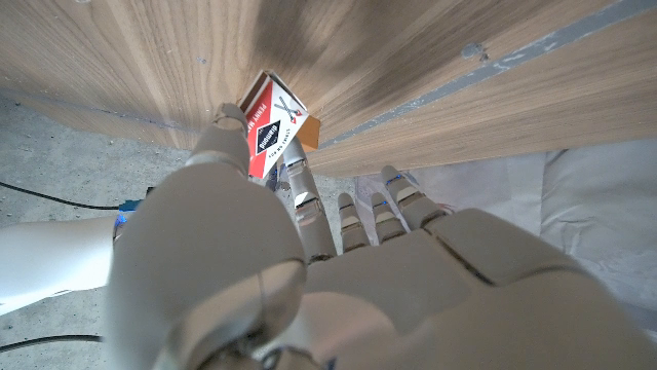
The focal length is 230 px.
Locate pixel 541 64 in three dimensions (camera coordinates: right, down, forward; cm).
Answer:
(15.8, -8.4, 16.6)

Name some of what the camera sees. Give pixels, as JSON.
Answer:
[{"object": "match box", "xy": [273, 130]}]

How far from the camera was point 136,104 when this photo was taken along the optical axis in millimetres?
332

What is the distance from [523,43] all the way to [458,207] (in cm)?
33.9

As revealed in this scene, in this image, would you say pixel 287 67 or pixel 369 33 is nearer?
pixel 369 33

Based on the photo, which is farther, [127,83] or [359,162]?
[359,162]

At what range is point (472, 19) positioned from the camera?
13.5cm

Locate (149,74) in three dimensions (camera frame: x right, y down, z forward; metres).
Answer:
(-0.185, -0.114, 0.242)

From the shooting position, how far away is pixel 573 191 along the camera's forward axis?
1.019 ft

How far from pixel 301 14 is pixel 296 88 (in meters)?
0.093

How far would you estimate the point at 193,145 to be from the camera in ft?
1.844

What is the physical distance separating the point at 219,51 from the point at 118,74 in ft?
0.490

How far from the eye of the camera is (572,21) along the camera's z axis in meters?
0.130

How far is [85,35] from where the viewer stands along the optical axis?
18.9cm

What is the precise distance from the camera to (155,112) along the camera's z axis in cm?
35.4

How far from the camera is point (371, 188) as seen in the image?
0.688 meters

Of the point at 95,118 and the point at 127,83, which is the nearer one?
the point at 127,83

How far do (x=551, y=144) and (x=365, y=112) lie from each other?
0.264m
